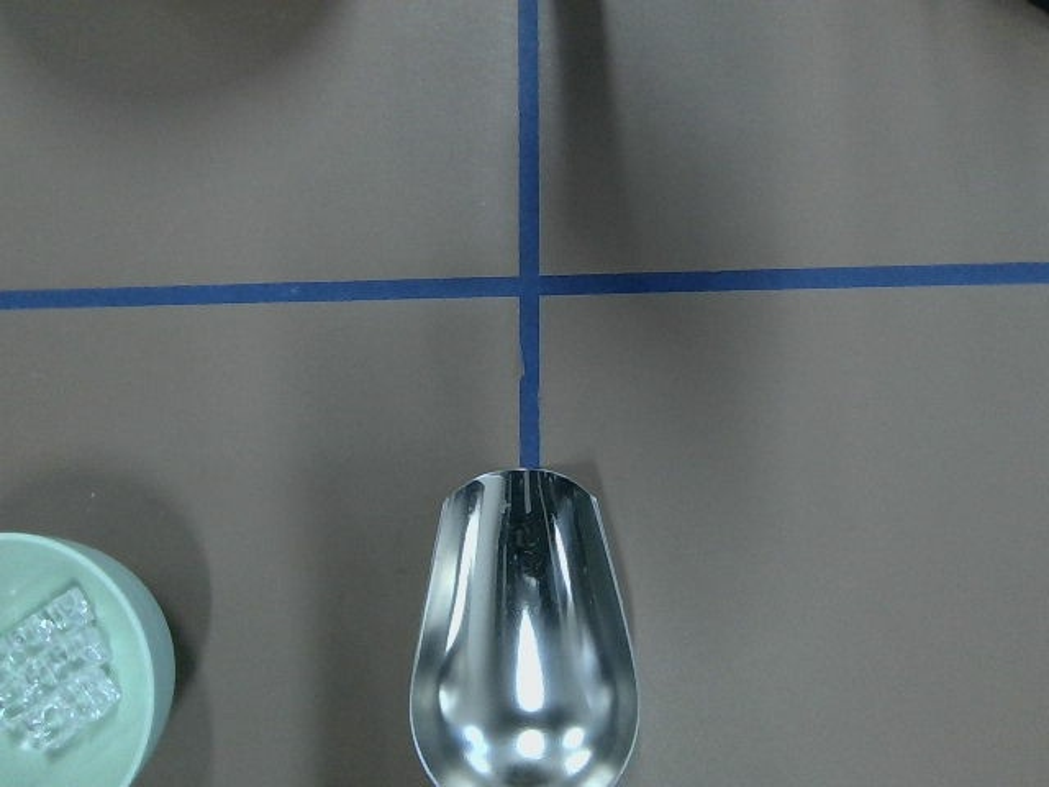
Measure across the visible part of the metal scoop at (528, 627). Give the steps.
True size: about 9.3 cm
Edge pixels: (420, 627), (626, 627)
Size in pixels = 626 - 420 = 206 px
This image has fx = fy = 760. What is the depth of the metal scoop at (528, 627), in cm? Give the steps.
Distance = focal length * true size / size in pixels = 760 * 9.3 / 206 = 34.3 cm
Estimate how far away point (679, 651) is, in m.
0.357
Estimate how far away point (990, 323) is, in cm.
35.5
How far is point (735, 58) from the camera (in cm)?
37.2
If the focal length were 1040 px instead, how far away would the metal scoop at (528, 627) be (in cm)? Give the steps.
Distance = focal length * true size / size in pixels = 1040 * 9.3 / 206 = 47.0 cm
